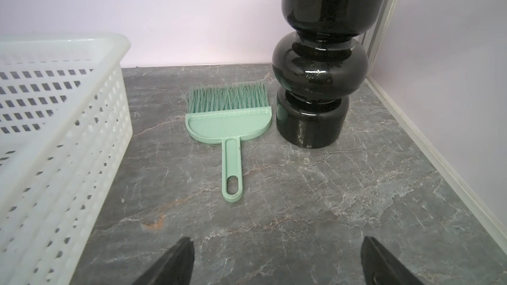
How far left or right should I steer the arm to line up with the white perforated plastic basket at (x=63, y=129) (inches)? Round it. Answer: Close to 5in to the left.
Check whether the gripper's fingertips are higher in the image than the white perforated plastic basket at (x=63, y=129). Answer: No.
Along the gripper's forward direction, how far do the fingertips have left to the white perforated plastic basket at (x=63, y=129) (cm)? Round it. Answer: 4cm or so.
